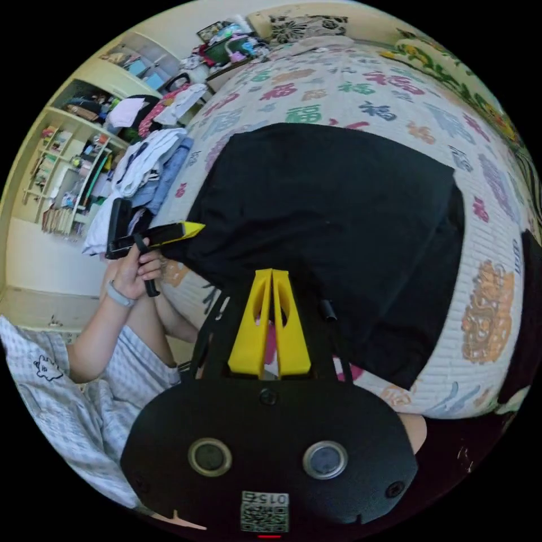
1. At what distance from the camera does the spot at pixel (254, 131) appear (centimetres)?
23.8 centimetres
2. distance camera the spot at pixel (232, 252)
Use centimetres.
22.3 centimetres
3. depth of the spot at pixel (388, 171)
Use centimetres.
14.1 centimetres
